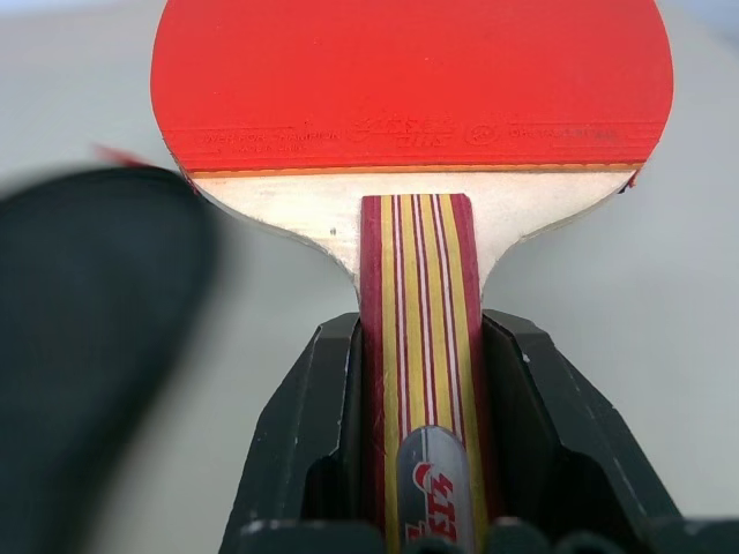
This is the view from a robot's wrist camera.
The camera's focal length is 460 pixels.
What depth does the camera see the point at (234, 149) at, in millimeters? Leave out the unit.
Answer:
116
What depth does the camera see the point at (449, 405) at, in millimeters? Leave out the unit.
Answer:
79
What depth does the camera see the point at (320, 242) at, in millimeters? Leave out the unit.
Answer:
106
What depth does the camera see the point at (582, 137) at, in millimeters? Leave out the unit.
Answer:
115
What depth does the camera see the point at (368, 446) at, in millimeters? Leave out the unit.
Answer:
77
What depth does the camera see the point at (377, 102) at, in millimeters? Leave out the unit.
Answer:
118
